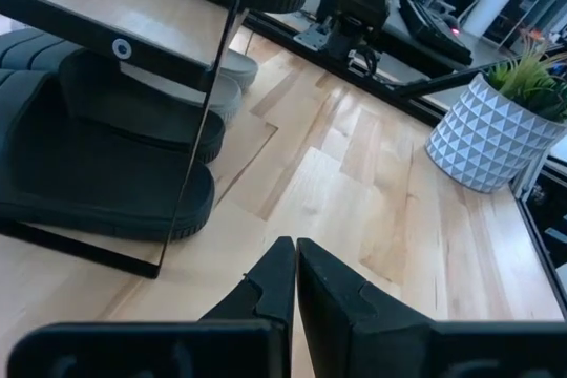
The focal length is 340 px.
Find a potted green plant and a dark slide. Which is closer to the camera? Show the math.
Potted green plant: at (503, 124), depth ≈ 46.6 cm
Dark slide: at (28, 164), depth ≈ 22.0 cm
Depths: 22.0 < 46.6
Closer to the camera: dark slide
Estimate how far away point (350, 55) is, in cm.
66.1
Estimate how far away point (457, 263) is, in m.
0.392
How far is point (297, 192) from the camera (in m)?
0.363
